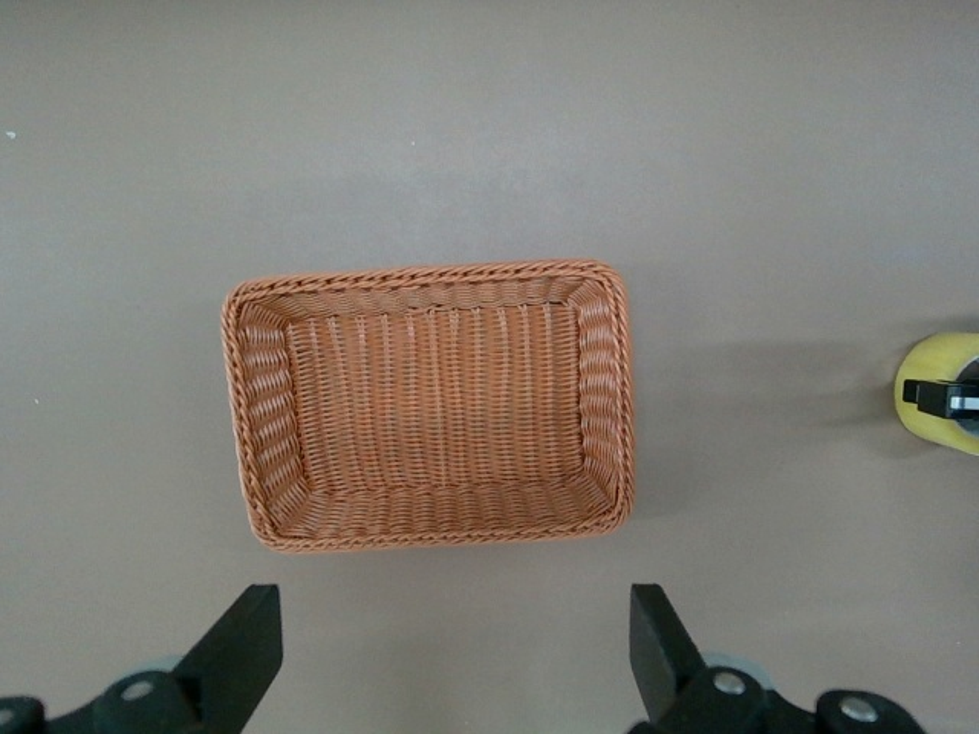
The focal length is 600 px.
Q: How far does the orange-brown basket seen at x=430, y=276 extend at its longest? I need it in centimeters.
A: 34.1 centimeters.
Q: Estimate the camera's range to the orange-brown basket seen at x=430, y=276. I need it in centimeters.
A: Depth: 49.3 centimeters.
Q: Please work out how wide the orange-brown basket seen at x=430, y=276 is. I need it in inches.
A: Maybe 9.4 inches.
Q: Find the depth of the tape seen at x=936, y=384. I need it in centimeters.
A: Depth: 51.3 centimeters.
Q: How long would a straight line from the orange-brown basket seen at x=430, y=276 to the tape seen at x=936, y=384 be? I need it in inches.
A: It's about 17.7 inches.
